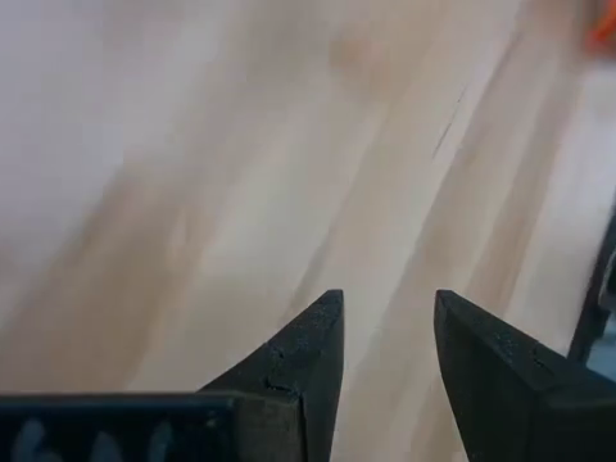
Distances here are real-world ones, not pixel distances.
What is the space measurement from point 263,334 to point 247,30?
0.133 m

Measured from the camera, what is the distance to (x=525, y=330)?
0.787 feet

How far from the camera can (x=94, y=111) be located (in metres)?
0.164

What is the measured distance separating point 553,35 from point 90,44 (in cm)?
27.1

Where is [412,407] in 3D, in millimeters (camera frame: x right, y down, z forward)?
(54, 91, 209)

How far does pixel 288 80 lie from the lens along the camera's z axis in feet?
0.631

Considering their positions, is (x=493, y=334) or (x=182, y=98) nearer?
(x=493, y=334)

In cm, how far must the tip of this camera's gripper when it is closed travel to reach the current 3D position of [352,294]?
9.2

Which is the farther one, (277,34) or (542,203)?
(542,203)

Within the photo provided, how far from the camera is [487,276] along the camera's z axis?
0.757 feet

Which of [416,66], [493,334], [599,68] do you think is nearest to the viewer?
[493,334]

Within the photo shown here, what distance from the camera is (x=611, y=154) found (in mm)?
279

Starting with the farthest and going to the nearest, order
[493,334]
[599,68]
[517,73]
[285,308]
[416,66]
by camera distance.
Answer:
[599,68] > [517,73] > [416,66] > [285,308] > [493,334]

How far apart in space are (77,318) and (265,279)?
2.76 inches

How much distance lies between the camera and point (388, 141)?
21.0 cm

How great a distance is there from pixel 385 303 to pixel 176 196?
4.28 inches

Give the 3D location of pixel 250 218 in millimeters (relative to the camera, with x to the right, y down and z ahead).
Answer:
(-24, -5, 183)

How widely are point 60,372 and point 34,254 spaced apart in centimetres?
4.3

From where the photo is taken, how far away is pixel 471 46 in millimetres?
235

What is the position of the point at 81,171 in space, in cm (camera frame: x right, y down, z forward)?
(-8.2, -2.2, 16.2)

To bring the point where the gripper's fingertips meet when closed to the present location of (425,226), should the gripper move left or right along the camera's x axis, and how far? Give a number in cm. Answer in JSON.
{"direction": "right", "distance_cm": 4.1}

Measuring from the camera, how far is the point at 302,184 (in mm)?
193

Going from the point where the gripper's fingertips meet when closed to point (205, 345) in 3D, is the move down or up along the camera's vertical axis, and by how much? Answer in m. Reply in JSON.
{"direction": "down", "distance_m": 0.027}

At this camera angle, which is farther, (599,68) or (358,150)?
(599,68)

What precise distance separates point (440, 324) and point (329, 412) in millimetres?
33

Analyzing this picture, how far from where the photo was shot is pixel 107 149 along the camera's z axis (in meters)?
0.165

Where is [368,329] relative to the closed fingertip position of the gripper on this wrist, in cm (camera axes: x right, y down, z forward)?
(0.8, 2.8, 9.4)
